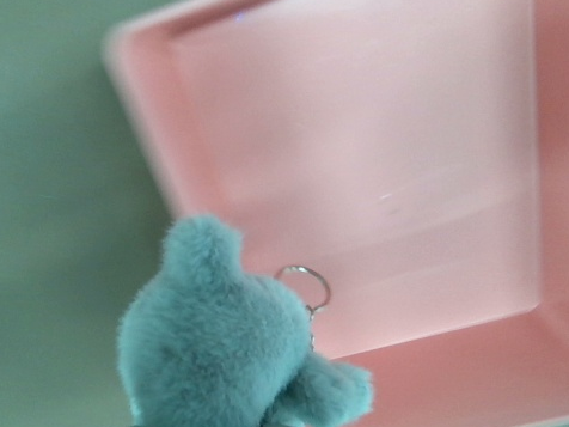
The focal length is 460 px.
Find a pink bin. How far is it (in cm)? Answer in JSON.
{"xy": [399, 114], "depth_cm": 31.0}
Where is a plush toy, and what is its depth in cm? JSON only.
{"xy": [219, 364], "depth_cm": 12.6}
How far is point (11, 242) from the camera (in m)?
0.36
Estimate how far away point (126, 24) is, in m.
0.28
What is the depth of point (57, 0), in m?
0.28
